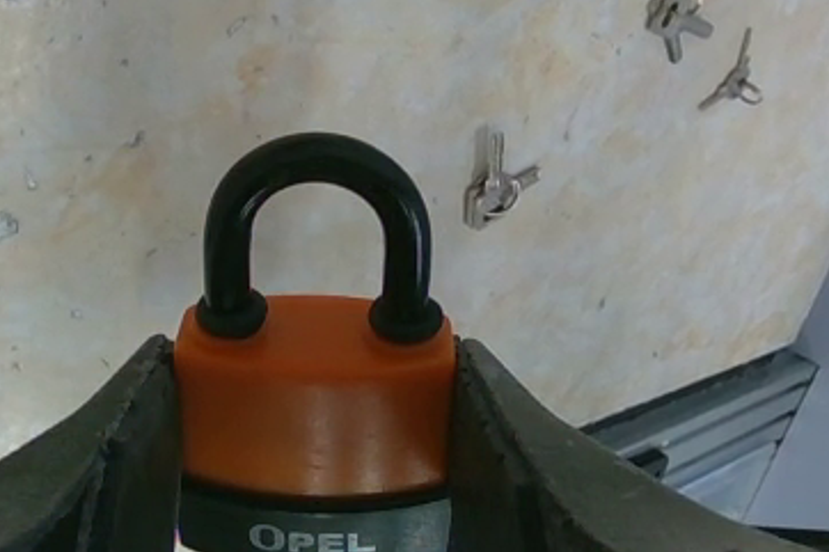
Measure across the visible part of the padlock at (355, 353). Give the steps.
True size ≈ 4.1 cm
Endpoints: (175, 353), (454, 353)
Size in the image = 454 - 175 = 279 px
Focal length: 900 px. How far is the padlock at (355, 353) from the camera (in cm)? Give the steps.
Distance from the camera = focal length × true size / size in the image = 900 × 4.1 / 279 = 13.2 cm
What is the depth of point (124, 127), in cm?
24.7
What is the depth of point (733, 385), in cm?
63.0
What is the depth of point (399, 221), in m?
0.12
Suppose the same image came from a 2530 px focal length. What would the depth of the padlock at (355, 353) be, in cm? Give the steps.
Distance from the camera = focal length × true size / size in the image = 2530 × 4.1 / 279 = 37.2 cm
